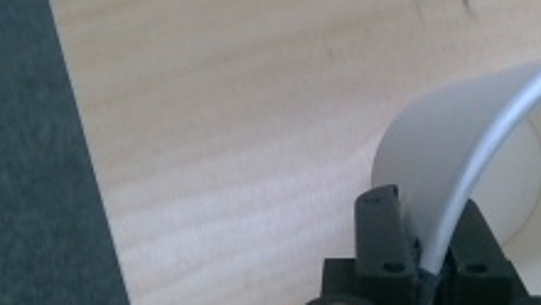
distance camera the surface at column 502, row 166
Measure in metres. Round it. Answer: 0.20 m.
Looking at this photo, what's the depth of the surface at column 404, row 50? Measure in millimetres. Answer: 224 mm.
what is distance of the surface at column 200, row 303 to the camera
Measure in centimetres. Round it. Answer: 21 cm.
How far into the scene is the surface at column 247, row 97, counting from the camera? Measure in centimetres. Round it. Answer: 23 cm.
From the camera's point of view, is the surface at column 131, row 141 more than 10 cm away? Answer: Yes.
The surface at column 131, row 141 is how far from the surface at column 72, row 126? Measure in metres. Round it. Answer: 0.73 m.
